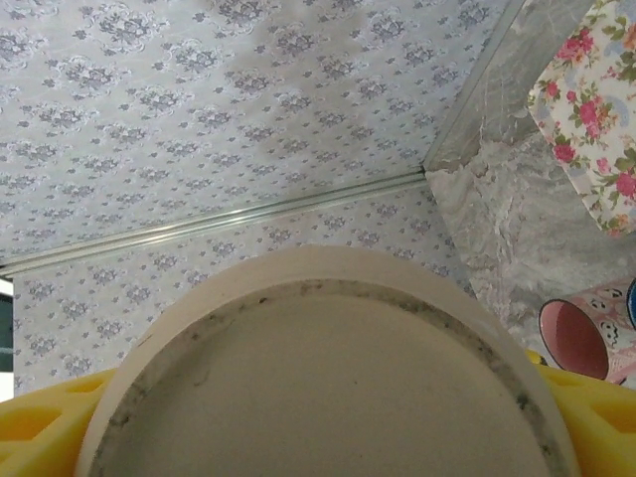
| measured depth of the point at (225, 43) | 18.9 inches |
| camera distance the pink mug at pixel (576, 337) minus the point at (335, 406) | 13.8 inches |
| viewer distance to the point at (482, 79) | 24.0 inches |
| the pink mug at pixel (576, 337) → the point at (335, 406) length | 17.9 inches |
| distance from the point at (29, 430) to the point at (114, 262) | 34.5 inches |
| viewer distance to the point at (29, 430) | 2.6 inches |
